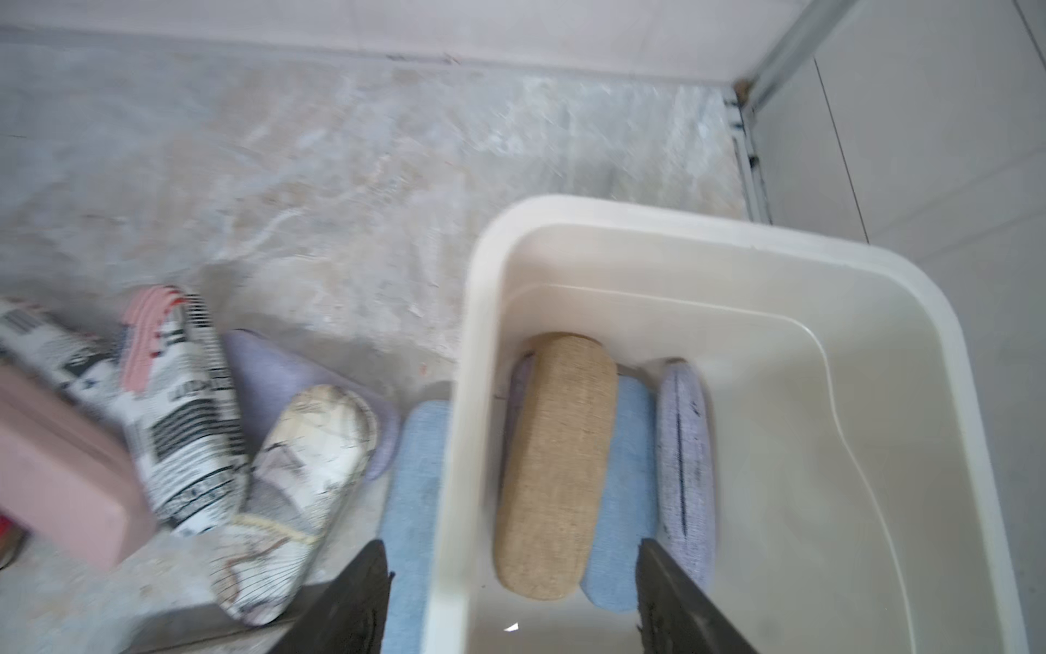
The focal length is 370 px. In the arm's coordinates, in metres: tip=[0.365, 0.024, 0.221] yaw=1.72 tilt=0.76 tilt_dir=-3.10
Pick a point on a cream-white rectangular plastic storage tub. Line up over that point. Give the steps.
Cream-white rectangular plastic storage tub: pixel (453, 480)
Spot straight below the gripper: (481, 494)
Error right in the picture ~ -0.017 m
Error up in the picture ~ 0.016 m
Picture right, in the arm's axes = (cos(yaw), sin(yaw)) = (cos(1.72), sin(1.72)) = (-0.149, 0.989)
Picture up, in the arm's axes = (-sin(yaw), cos(yaw)) = (-0.989, -0.149)
Move = error right * picture right + error up * picture up = -0.017 * (-0.149, 0.989) + 0.016 * (-0.989, -0.149) = (-0.013, -0.019) m
Target = tip + move = (0.365, 0.024) + (-0.013, -0.019) = (0.352, 0.005) m
Distance to move = sqrt((-0.013)**2 + (-0.019)**2) = 0.023 m
Lined up before the move (within 0.02 m)? 0.023 >= 0.02, so no
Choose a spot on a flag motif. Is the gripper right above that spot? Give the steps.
Flag motif: pixel (175, 407)
Spot straight below the gripper: (481, 494)
Error right in the picture ~ -0.193 m
Error up in the picture ~ 0.050 m
Picture right, in the arm's axes = (cos(yaw), sin(yaw)) = (cos(1.72), sin(1.72)) = (-0.149, 0.989)
Picture up, in the arm's axes = (-sin(yaw), cos(yaw)) = (-0.989, -0.149)
Move = error right * picture right + error up * picture up = -0.193 * (-0.149, 0.989) + 0.050 * (-0.989, -0.149) = (-0.021, -0.198) m
Target = tip + move = (0.365, 0.024) + (-0.021, -0.198) = (0.344, -0.174) m
Distance to move = sqrt((-0.021)**2 + (-0.198)**2) = 0.199 m
Lined up (within 0.02 m)? 0.199 >= 0.02, so no
